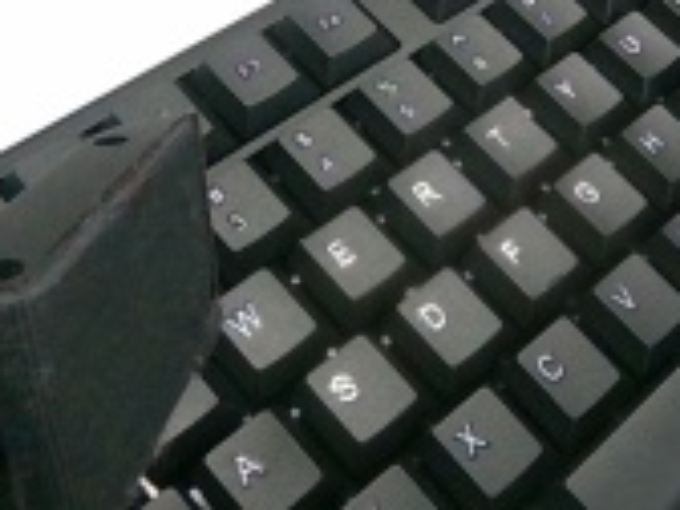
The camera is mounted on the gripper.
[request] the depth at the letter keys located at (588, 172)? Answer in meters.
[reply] I'd estimate 0.157 meters.
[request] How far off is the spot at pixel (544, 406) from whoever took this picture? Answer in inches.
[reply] I'd estimate 5.5 inches.
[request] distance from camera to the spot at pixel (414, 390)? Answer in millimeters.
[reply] I'd estimate 138 millimeters.
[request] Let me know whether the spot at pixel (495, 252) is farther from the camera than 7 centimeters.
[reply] Yep
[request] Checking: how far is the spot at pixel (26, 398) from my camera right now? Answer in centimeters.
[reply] 7.5 centimeters from the camera.
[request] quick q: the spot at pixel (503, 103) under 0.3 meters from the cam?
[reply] Yep
